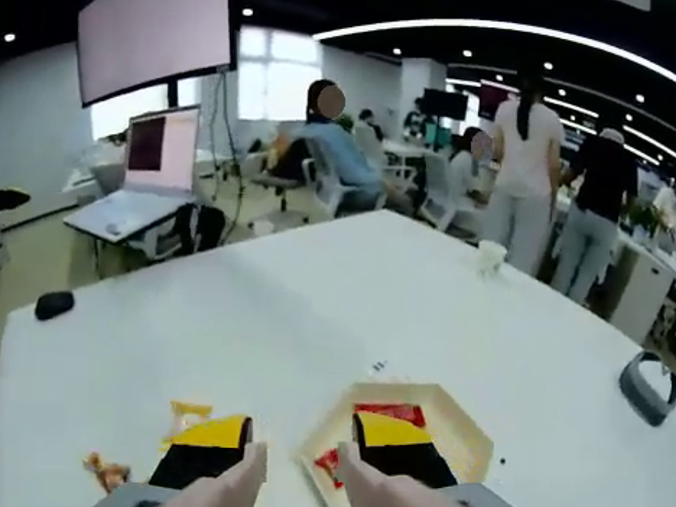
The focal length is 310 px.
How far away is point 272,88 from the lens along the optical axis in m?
4.567

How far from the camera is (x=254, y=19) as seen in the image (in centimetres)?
382.6

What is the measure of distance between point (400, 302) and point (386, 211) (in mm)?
562

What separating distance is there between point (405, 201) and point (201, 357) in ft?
6.040

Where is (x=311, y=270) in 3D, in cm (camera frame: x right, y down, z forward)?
(-5.7, 3.7, 65.1)

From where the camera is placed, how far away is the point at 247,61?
4.096m

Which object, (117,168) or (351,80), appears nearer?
(117,168)

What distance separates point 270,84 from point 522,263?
4659mm

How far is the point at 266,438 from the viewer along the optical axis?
29.4cm

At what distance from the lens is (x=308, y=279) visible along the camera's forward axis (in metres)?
0.617

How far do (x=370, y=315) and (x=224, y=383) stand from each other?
276mm

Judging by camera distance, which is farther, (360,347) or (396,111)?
(396,111)

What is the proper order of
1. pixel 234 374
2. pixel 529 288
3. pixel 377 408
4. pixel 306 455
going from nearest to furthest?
pixel 306 455 → pixel 377 408 → pixel 234 374 → pixel 529 288

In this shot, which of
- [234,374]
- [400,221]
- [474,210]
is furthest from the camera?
[474,210]

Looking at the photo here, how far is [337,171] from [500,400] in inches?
63.25

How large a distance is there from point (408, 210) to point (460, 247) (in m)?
1.248

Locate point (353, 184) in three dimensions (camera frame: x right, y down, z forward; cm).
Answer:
(9.6, -42.0, 182.4)

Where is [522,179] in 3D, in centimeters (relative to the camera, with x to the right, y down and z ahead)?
(101.8, -41.4, 143.0)

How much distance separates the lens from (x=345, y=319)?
0.513m

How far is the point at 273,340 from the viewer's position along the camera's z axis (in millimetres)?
448

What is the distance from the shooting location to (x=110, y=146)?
1856 millimetres

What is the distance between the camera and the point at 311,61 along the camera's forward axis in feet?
15.751

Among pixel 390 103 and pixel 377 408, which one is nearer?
pixel 377 408
